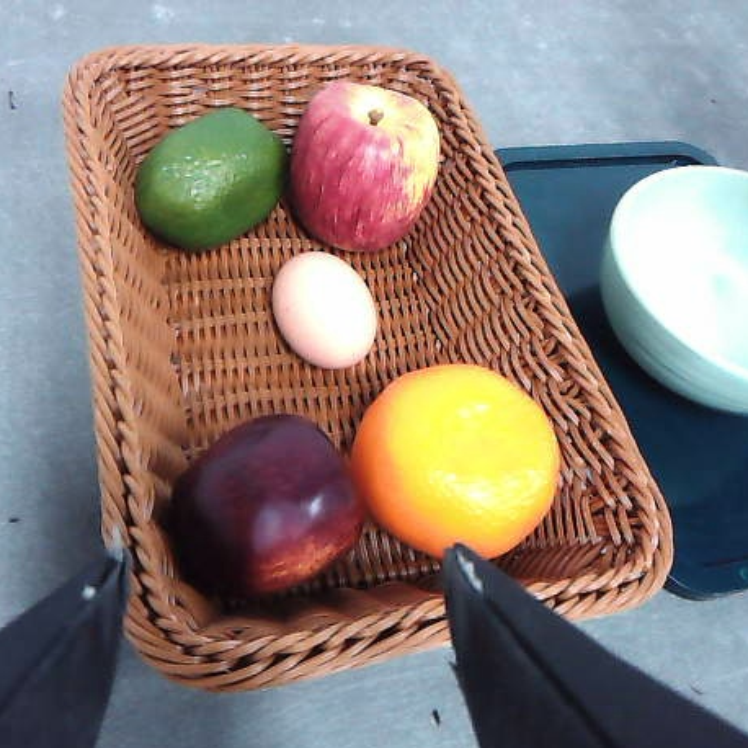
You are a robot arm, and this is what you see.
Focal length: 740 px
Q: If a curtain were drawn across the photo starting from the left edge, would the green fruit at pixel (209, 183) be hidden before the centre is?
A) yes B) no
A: A
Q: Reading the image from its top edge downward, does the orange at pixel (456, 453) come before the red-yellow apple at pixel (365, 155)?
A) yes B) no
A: B
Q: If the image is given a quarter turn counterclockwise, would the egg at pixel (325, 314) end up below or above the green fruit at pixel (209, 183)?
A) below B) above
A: B
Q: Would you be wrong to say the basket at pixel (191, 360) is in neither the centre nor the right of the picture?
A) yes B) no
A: B
